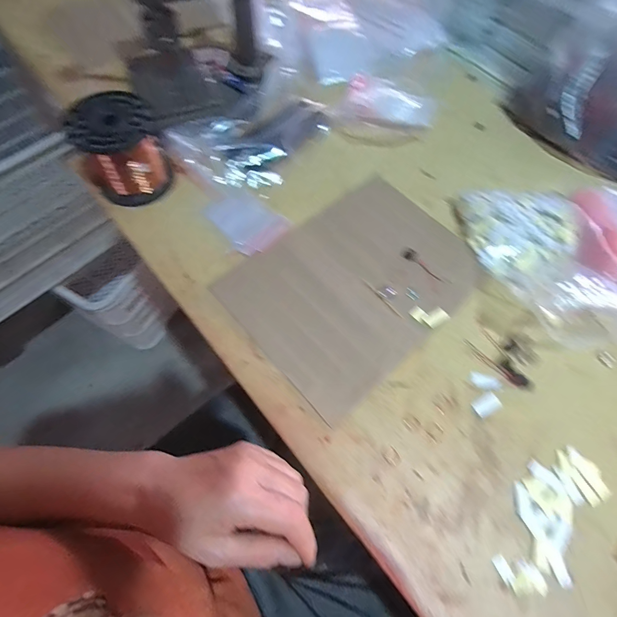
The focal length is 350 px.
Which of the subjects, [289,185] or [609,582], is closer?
[609,582]

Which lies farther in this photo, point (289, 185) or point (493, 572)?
point (289, 185)

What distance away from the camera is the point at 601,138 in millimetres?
472

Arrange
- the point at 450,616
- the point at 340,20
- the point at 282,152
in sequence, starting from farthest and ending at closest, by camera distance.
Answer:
the point at 340,20 → the point at 282,152 → the point at 450,616

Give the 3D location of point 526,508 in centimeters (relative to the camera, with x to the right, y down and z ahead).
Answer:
(19.4, 17.8, 31.1)

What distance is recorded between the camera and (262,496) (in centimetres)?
23.2

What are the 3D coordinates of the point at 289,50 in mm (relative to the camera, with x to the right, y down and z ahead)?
(-31, -438, 592)

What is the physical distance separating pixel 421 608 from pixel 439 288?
29.8 cm

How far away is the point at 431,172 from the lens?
487 mm

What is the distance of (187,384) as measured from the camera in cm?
107.1

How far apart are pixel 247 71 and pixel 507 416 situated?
0.564m

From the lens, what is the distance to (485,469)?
326mm

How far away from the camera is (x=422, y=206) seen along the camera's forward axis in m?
0.464

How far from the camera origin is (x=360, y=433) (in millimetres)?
333

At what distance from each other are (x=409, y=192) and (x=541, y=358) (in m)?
0.258

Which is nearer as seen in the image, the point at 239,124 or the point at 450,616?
the point at 450,616

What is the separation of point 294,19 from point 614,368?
707 mm

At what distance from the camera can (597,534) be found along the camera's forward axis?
30.5 cm

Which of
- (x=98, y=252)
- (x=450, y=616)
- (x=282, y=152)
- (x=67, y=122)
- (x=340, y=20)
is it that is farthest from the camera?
(x=98, y=252)

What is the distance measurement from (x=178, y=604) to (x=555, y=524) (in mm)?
329

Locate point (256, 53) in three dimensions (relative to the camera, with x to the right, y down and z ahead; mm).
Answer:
(-78, -382, 521)

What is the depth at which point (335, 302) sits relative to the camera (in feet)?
1.282

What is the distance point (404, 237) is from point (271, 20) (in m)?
0.459
